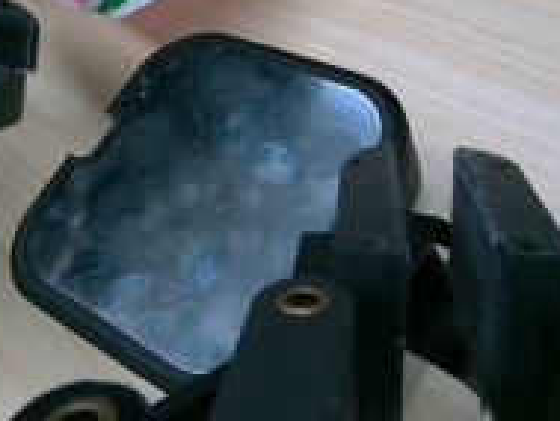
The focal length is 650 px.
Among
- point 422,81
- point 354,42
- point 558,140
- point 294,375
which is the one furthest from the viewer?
point 354,42

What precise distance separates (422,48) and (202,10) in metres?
0.109

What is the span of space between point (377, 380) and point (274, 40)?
0.216m

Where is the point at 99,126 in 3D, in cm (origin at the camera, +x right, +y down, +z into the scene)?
(-7.6, -3.7, 28.5)

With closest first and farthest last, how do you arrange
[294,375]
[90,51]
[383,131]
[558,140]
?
[294,375] < [383,131] < [558,140] < [90,51]

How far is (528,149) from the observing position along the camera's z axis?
209 millimetres

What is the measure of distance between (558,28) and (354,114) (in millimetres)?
120

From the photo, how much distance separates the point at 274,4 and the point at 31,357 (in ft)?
0.556

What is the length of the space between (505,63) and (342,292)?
18.3 centimetres

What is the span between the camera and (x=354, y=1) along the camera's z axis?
26.8 centimetres

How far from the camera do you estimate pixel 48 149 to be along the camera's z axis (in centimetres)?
28.9

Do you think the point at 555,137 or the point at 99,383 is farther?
the point at 555,137

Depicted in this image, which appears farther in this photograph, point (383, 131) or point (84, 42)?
point (84, 42)

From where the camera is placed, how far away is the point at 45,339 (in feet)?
0.804

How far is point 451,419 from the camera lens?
182 mm

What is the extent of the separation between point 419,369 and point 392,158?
10.6 cm

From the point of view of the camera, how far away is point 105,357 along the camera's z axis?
234mm

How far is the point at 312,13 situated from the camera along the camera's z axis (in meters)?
0.273

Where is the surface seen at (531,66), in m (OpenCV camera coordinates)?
(0.092, -0.052, 0.222)

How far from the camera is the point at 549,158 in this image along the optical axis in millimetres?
205

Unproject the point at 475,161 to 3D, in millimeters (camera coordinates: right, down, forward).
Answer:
(31, -8, 99)

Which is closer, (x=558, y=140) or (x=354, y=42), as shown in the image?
(x=558, y=140)

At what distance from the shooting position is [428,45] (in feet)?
0.797
